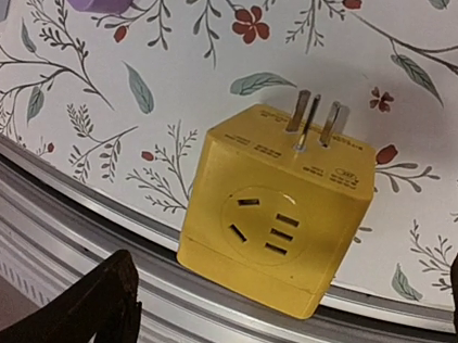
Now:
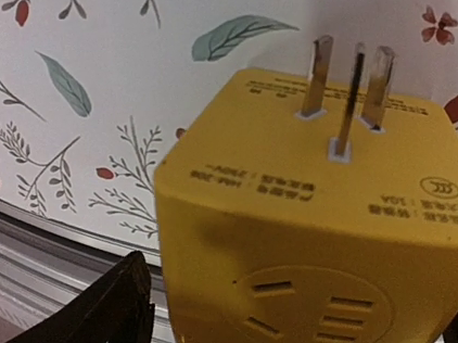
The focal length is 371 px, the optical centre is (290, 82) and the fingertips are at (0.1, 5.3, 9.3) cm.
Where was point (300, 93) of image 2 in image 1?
[287, 121]
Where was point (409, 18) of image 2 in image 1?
[363, 92]
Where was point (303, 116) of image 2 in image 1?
[286, 131]
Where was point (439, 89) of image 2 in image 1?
[376, 139]
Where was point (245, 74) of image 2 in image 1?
[260, 106]
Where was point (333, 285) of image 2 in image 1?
[279, 205]
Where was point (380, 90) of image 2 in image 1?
[330, 126]
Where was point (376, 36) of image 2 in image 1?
[341, 99]
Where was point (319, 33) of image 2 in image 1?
[308, 91]
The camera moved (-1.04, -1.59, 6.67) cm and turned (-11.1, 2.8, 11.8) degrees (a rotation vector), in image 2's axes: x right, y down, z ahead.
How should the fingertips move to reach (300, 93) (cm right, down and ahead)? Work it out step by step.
Match in image 1: (287, 121)
Lens distortion: small
With the camera's turn undone = (287, 121) rotated by (11.1, -2.8, -11.8) degrees = (270, 51)
Parallax in y = 51 - 93 = -42 px
Pixels from centre = 51 - 82 = -31 px
Depth = (focal length · move down - pixels from centre · move ahead) / parallax = (371 · (-1.59) - (-31) · 6.67) / (-42) = (-589.89 - (-206.77)) / (-42) = -383.12 / (-42) = 9.1 cm
Right of the camera = (x - centre x) · depth / focal length = (300 - 290) · 9.1 / 371 = 0.2 cm
Down from the camera = (y - centre y) · depth / focal length = (93 - 82) · 9.1 / 371 = 0.3 cm
From the fingertips = (right, down, depth) - fingertips = (0.2, 0.3, 9.1) - (0.1, 5.3, 9.3) = (0.1, -5.0, -0.2) cm
Between the fingers? no
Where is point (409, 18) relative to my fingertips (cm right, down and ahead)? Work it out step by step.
Match in image 1: (363, 92)
Lens distortion: small
With the camera's turn undone = (363, 92) rotated by (11.1, -2.8, -11.8) degrees = (339, 7)
Parallax in x = 339 - 409 = -70 px
Pixels from centre = 339 - 290 = 49 px
Depth = (focal length · move right - pixels from centre · move ahead) / parallax = (371 · (-1.04) - 49 · 6.67) / (-70) = (-385.84 - 326.83) / (-70) = -712.67 / (-70) = 10.2 cm
Right of the camera = (x - centre x) · depth / focal length = (409 - 290) · 10.2 / 371 = 3.3 cm
Down from the camera = (y - centre y) · depth / focal length = (18 - 82) · 10.2 / 371 = -1.8 cm
From the fingertips = (right, down, depth) - fingertips = (3.3, -1.8, 10.2) - (0.1, 5.3, 9.3) = (3.2, -7.1, 0.9) cm
Between the fingers? no
